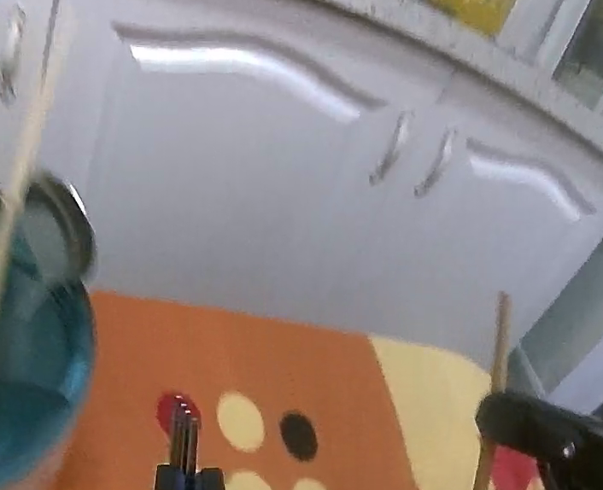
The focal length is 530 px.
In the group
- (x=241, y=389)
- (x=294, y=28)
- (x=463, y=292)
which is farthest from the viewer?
(x=463, y=292)

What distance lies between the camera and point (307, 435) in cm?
32.9

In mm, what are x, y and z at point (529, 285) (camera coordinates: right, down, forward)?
(410, 52, 881)

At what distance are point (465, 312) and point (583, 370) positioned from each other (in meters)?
0.261

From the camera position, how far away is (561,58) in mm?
1048

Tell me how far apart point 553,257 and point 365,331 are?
36.2 centimetres

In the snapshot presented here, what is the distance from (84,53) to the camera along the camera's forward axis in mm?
499

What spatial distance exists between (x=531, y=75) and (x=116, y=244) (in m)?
0.579

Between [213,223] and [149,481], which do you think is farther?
[213,223]

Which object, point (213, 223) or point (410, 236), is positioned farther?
point (410, 236)

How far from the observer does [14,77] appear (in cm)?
48.8

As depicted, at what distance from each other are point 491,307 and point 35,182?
33.86 inches

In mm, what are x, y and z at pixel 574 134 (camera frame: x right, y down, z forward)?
(405, -179, 693)

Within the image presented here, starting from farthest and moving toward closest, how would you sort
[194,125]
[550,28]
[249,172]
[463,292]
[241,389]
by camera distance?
[550,28] → [463,292] → [249,172] → [194,125] → [241,389]

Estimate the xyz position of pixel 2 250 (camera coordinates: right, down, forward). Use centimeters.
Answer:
(-11.1, -0.2, 17.6)

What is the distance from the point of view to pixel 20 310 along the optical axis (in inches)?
7.11

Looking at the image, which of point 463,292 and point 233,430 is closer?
point 233,430

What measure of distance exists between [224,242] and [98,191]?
17.7 centimetres

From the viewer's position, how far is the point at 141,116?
0.561 metres

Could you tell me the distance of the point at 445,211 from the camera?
2.412ft

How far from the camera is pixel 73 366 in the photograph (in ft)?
0.526

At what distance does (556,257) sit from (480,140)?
12.02 inches

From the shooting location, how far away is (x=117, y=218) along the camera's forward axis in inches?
24.92
